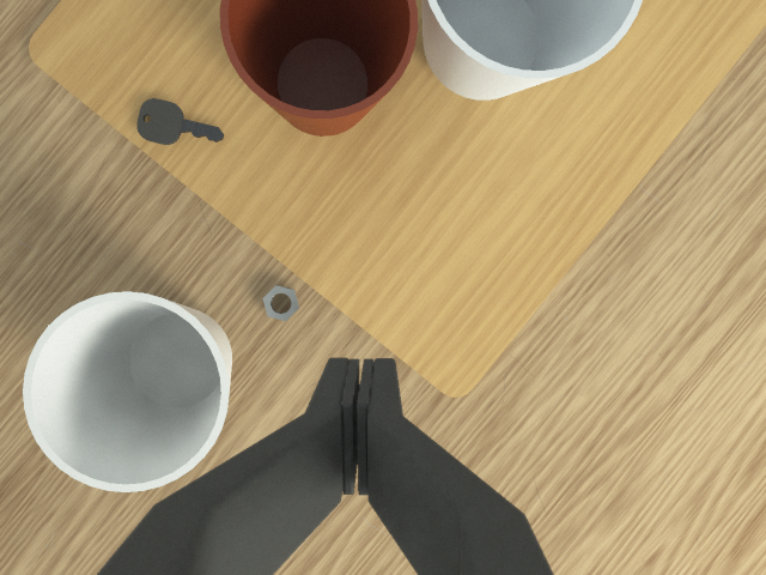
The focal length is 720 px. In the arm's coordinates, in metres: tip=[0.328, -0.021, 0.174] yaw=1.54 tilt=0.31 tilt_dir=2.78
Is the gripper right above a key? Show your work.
Key: pixel (171, 123)
Spot straight below the gripper: (344, 323)
Gap right in the image ≈ -0.086 m
Gap up in the image ≈ 0.098 m
Image right, in the arm's axes = (cos(yaw), sin(yaw)) = (cos(1.54), sin(1.54)) = (0.031, 1.000)
Image up, in the arm's axes = (-sin(yaw), cos(yaw)) = (-1.000, 0.031)
Move = gap right · image right + gap up · image up = -0.086 · (0.031, 1.000) + 0.098 · (-1.000, 0.031) = (-0.101, -0.083) m
Goal = tip + move = (0.328, -0.021) + (-0.101, -0.083) = (0.227, -0.104) m
Distance to move = √((-0.101)² + (-0.083)²) = 0.131 m
Lined up (within 0.02 m)? 0.131 ≥ 0.02, so no
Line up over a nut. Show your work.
Nut: pixel (273, 310)
Spot straight below the gripper: (344, 323)
Gap right in the image ≈ -0.035 m
Gap up in the image ≈ 0.007 m
Image right, in the arm's axes = (cos(yaw), sin(yaw)) = (cos(1.54), sin(1.54)) = (0.031, 1.000)
Image up, in the arm's axes = (-sin(yaw), cos(yaw)) = (-1.000, 0.031)
Move = gap right · image right + gap up · image up = -0.035 · (0.031, 1.000) + 0.007 · (-1.000, 0.031) = (-0.008, -0.035) m
Goal = tip + move = (0.328, -0.021) + (-0.008, -0.035) = (0.320, -0.056) m
Distance to move = √((-0.008)² + (-0.035)²) = 0.036 m
Lined up already (within 0.02 m)? 0.036 ≥ 0.02, so no
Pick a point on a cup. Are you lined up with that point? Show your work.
Cup: pixel (128, 391)
Spot straight below the gripper: (344, 323)
Gap right in the image ≈ -0.104 m
Gap up in the image ≈ -0.032 m
Image right, in the arm's axes = (cos(yaw), sin(yaw)) = (cos(1.54), sin(1.54)) = (0.031, 1.000)
Image up, in the arm's axes = (-sin(yaw), cos(yaw)) = (-1.000, 0.031)
Move = gap right · image right + gap up · image up = -0.104 · (0.031, 1.000) + (-0.032) · (-1.000, 0.031) = (0.029, -0.105) m
Goal = tip + move = (0.328, -0.021) + (0.029, -0.105) = (0.357, -0.126) m
Distance to move = √(0.029² + (-0.105)²) = 0.109 m
Lined up (within 0.02 m)? 0.109 ≥ 0.02, so no
